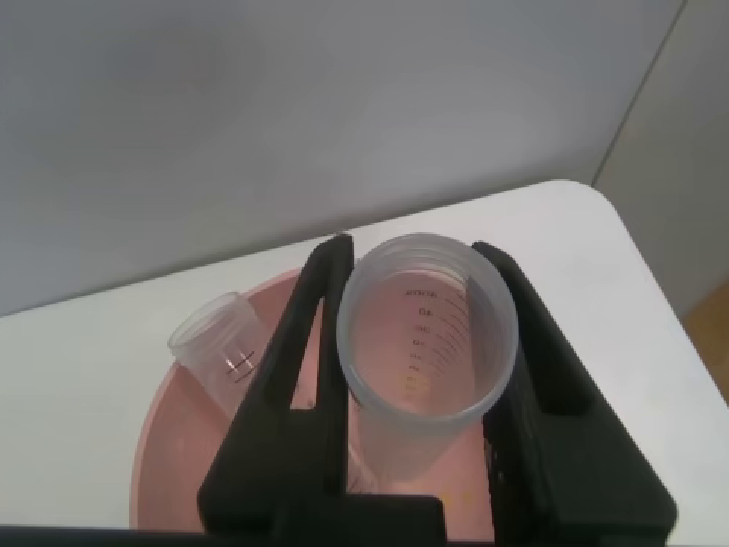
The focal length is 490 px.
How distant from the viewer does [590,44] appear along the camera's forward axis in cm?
21.9

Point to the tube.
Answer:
[427, 342]

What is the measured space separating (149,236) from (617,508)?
24.7 cm

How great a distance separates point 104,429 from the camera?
0.818 feet

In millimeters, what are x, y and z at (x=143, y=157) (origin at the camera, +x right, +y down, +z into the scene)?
(-94, -50, 211)

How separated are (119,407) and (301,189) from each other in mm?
147

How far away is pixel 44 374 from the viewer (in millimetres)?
267

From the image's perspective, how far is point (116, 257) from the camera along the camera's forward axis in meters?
0.266

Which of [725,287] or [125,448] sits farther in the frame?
[725,287]

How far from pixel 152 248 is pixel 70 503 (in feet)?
0.429

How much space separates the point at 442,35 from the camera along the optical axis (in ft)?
0.644

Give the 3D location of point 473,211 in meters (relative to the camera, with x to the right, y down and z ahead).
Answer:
(0.064, -0.036, 0.289)

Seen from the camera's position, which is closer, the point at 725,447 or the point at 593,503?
the point at 593,503

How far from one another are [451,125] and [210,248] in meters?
0.147

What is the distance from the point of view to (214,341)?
189 millimetres

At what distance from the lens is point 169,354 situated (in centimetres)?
26.5

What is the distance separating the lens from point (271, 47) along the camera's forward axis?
0.182 m

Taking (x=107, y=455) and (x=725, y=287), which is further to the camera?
(x=725, y=287)
